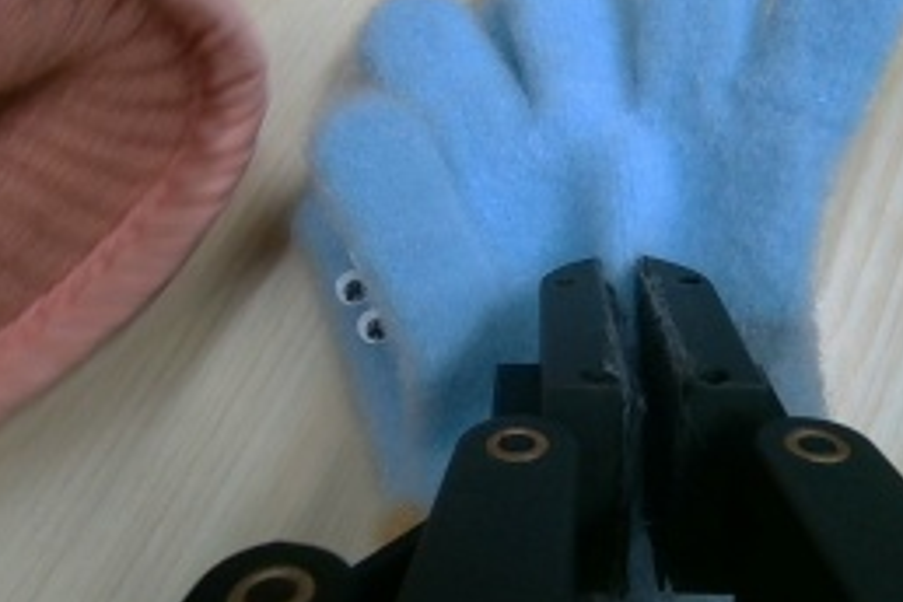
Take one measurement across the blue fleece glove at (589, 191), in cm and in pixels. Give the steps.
Physical span ≈ 8.7 cm
Edges: (313, 255), (852, 131)
Apparent span = sqrt((852 - 313)^2 + (255 - 131)^2) = 553 px
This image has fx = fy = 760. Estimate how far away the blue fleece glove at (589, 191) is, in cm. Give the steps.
Distance from the camera = focal length * physical span / apparent span = 760 * 8.7 / 553 = 12.0 cm
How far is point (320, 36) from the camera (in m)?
0.136
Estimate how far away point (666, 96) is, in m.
0.126
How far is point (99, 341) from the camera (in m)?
0.110
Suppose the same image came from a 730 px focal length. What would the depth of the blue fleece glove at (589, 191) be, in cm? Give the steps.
Distance from the camera = focal length * physical span / apparent span = 730 * 8.7 / 553 = 11.5 cm
